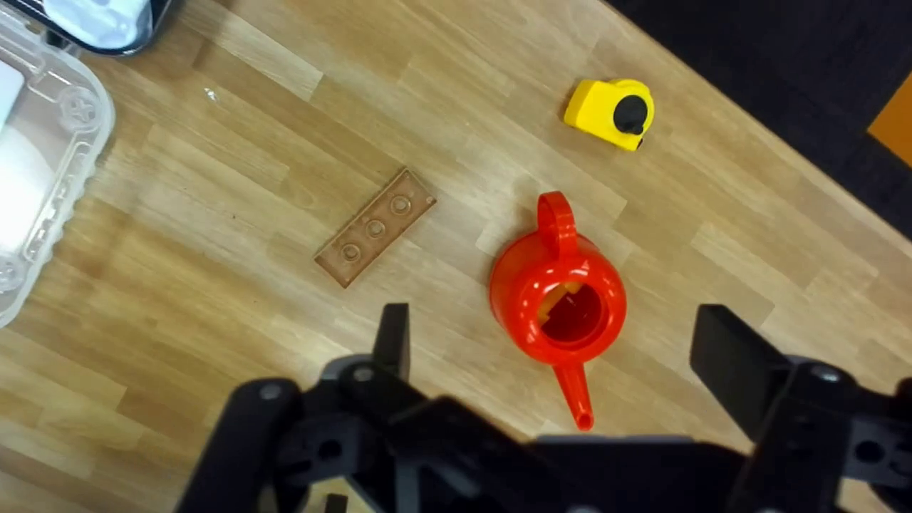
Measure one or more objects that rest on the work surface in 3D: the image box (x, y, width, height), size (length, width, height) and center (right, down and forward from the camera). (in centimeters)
- red plastic teapot: [489, 192, 138, 239]; [17.9, 9.7, 8.6]; [9.1, 4.2, 45.2] cm

